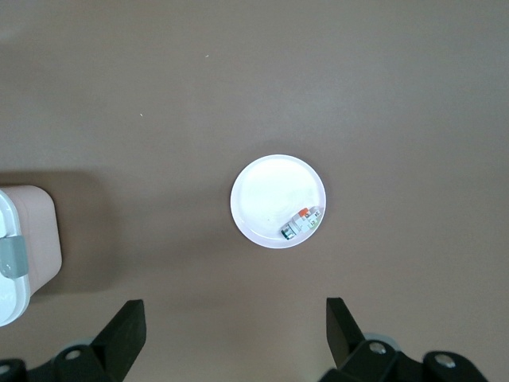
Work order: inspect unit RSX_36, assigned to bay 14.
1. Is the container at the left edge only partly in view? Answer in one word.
Yes
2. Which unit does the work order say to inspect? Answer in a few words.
Unit RSX_36
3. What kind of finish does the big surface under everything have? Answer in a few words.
Smooth, plain and slightly glossy
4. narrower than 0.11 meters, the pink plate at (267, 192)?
nope
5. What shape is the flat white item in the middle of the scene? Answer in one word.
Round
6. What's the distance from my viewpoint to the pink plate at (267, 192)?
approx. 0.606 meters
